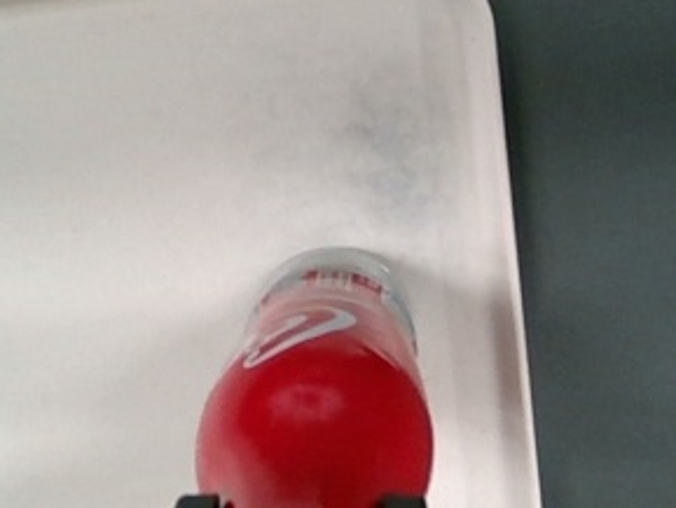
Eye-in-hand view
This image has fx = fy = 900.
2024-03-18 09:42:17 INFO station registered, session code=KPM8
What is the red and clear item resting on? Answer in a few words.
A pale, off-white tray-like surface.

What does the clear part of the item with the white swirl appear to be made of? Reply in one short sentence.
It looks like it is made of clear plastic.

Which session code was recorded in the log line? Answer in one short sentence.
The session code recorded is KPM8.

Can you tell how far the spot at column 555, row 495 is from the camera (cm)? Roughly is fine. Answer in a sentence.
The spot at column 555, row 495 has a depth from the camera of 30 centimeters.

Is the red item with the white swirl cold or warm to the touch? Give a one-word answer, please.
Unknown

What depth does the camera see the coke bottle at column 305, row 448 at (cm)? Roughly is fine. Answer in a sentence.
The photo places the coke bottle at column 305, row 448 at a depth of 15 centimeters.

